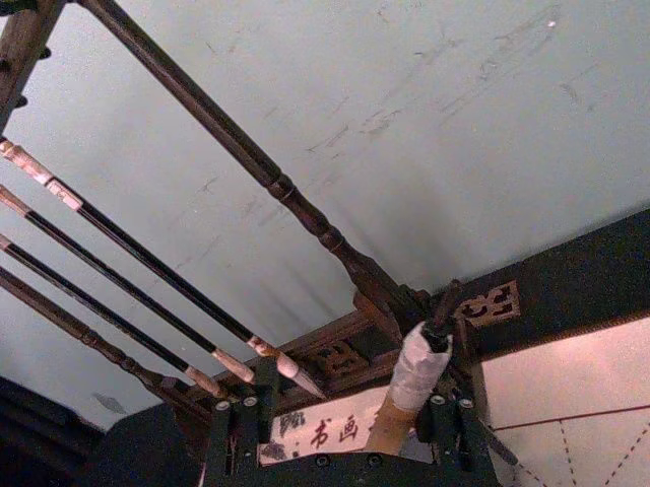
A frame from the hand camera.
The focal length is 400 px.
Check whether the point at column 142, row 371 lies at a greater depth than the point at column 360, row 315. Reply YES or NO. YES
Length of the straight line joining the point at column 568, row 303 and the point at column 539, row 76? About 15.6 cm apart.
Report the depth value at the point at column 568, row 303. Roughly 28.1 cm.
